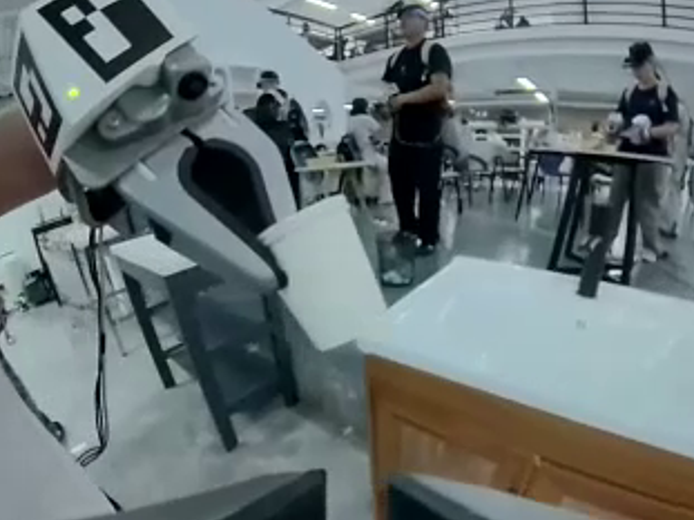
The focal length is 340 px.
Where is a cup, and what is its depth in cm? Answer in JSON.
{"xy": [320, 271], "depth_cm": 19.6}
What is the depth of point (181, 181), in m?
0.160
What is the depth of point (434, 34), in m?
5.262
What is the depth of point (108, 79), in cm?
11.4
